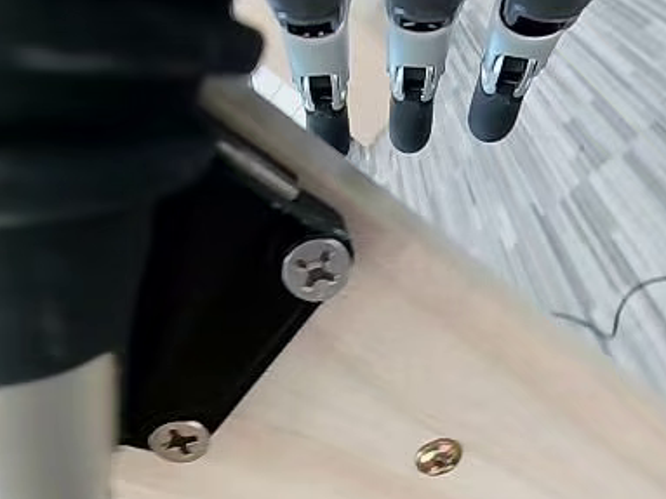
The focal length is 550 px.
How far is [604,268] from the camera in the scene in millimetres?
1036

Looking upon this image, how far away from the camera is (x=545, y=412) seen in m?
0.12

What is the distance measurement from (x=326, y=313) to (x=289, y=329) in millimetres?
12

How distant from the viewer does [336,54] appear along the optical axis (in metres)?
0.20

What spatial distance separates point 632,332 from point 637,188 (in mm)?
305

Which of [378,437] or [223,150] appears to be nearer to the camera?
[223,150]

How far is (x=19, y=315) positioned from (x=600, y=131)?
4.459ft

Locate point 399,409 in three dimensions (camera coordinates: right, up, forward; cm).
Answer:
(1.3, -3.2, 11.0)

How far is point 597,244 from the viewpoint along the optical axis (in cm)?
107.6

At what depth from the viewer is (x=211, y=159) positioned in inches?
2.59

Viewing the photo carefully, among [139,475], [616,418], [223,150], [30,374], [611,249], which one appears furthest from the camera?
[611,249]

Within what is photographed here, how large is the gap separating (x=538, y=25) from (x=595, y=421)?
9.1 centimetres

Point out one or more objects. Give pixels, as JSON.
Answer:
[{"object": "black plate", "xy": [221, 298]}]

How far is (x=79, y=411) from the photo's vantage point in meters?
0.06

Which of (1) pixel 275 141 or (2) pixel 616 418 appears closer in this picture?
(1) pixel 275 141

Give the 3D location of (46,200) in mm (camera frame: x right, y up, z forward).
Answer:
(-25, 4, 48)

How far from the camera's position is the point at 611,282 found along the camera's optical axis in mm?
1005

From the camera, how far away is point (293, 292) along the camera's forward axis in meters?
0.08
